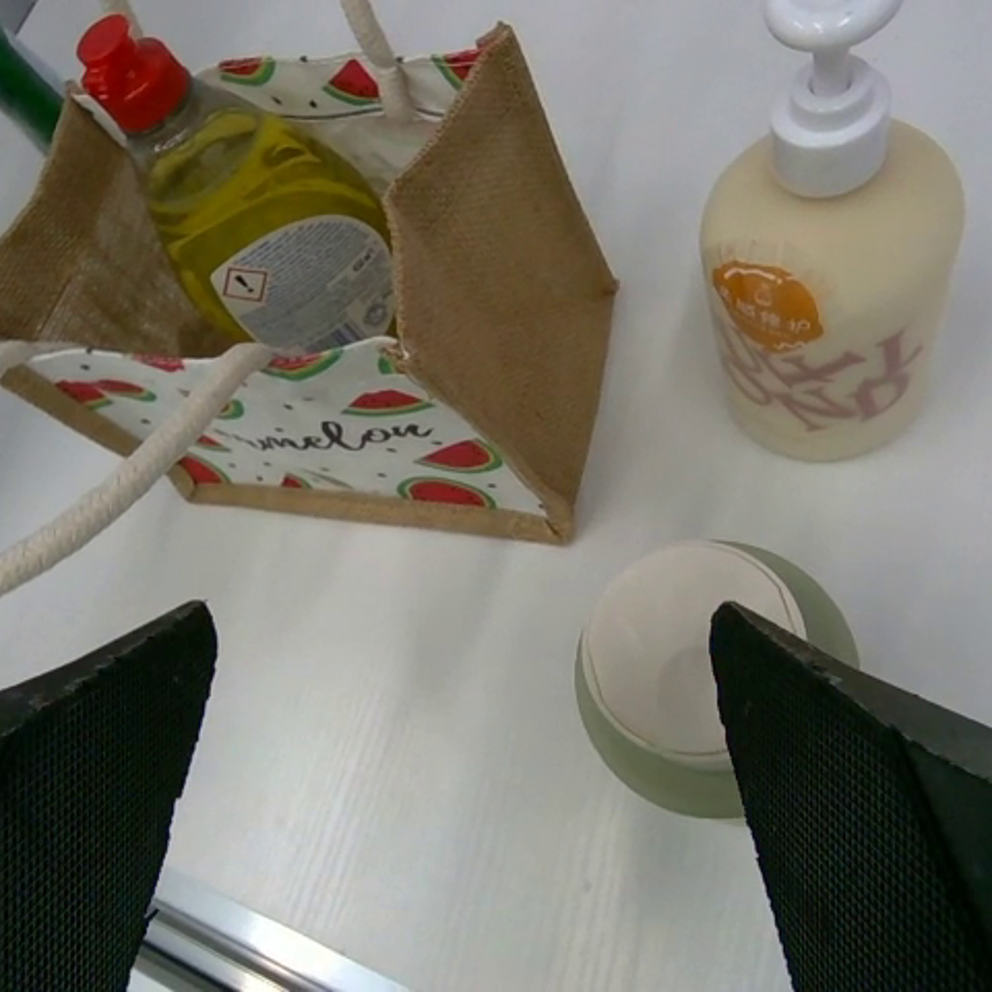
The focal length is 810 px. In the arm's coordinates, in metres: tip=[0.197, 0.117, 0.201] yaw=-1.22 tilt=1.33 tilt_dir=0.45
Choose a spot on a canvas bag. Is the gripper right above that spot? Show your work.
Canvas bag: at (490, 271)
Spot straight below the gripper: (641, 753)
Gap right in the picture ≈ -0.024 m
Gap up in the picture ≈ 0.160 m
Picture right, in the arm's axes = (cos(yaw), sin(yaw)) = (cos(-1.22), sin(-1.22)) = (0.344, -0.939)
Picture up, in the arm's axes = (-sin(yaw), cos(yaw)) = (0.939, 0.344)
Move = gap right · picture right + gap up · picture up = -0.024 · (0.344, -0.939) + 0.160 · (0.939, 0.344) = (0.142, 0.078) m
Goal = tip + move = (0.197, 0.117) + (0.142, 0.078) = (0.339, 0.195) m
Distance to move = √(0.142² + 0.078²) = 0.162 m
Lined up (within 0.02 m)? 0.162 ≥ 0.02, so no
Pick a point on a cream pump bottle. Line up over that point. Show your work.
Cream pump bottle: at (831, 280)
Spot straight below the gripper: (641, 753)
Gap right in the picture ≈ 0.085 m
Gap up in the picture ≈ 0.110 m
Picture right, in the arm's axes = (cos(yaw), sin(yaw)) = (cos(-1.22), sin(-1.22)) = (0.344, -0.939)
Picture up, in the arm's axes = (-sin(yaw), cos(yaw)) = (0.939, 0.344)
Move = gap right · picture right + gap up · picture up = 0.085 · (0.344, -0.939) + 0.110 · (0.939, 0.344) = (0.133, -0.042) m
Goal = tip + move = (0.197, 0.117) + (0.133, -0.042) = (0.330, 0.075) m
Distance to move = √(0.133² + (-0.042)²) = 0.139 m
Already lined up (within 0.02 m)? 0.139 ≥ 0.02, so no
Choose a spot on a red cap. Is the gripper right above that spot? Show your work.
Red cap: at (135, 79)
Spot straight below the gripper: (641, 753)
Gap right in the picture ≈ -0.113 m
Gap up in the picture ≈ 0.191 m
Picture right, in the arm's axes = (cos(yaw), sin(yaw)) = (cos(-1.22), sin(-1.22)) = (0.344, -0.939)
Picture up, in the arm's axes = (-sin(yaw), cos(yaw)) = (0.939, 0.344)
Move = gap right · picture right + gap up · picture up = -0.113 · (0.344, -0.939) + 0.191 · (0.939, 0.344) = (0.140, 0.172) m
Goal = tip + move = (0.197, 0.117) + (0.140, 0.172) = (0.337, 0.289) m
Distance to move = √(0.140² + 0.172²) = 0.222 m
Lined up (within 0.02 m)? 0.222 ≥ 0.02, so no
